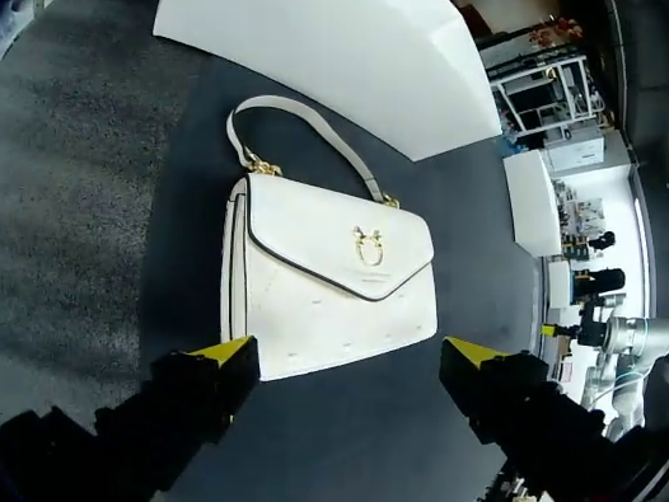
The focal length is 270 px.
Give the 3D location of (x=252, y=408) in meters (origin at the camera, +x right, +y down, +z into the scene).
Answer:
(-0.072, 0.136, 0.196)

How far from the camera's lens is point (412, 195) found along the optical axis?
37.1cm

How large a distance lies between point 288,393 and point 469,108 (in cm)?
34.5

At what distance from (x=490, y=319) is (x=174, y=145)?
643mm

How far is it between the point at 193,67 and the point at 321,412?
1.180 ft

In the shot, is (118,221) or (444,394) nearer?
(118,221)

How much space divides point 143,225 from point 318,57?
0.663 ft

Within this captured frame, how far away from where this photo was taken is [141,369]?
14.7cm

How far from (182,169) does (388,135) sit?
0.247 m

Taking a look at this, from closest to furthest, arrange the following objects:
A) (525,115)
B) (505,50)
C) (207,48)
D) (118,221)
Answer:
1. (118,221)
2. (207,48)
3. (505,50)
4. (525,115)

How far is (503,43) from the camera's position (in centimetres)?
195.4

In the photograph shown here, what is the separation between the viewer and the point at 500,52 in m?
2.057

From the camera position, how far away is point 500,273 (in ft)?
1.960

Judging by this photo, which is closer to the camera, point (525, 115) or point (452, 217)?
point (452, 217)

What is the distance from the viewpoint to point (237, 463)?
0.175 m

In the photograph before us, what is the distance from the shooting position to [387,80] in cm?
21.9

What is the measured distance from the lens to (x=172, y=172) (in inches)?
7.01

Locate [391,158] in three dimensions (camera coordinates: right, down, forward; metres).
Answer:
(0.077, -0.128, 0.349)

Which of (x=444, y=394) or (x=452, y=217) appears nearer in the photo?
(x=444, y=394)

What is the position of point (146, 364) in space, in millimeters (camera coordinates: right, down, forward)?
(-140, 83, 151)

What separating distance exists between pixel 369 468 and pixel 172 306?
0.306 m

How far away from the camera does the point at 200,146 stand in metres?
0.193

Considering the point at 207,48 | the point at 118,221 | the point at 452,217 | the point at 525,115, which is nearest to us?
the point at 118,221
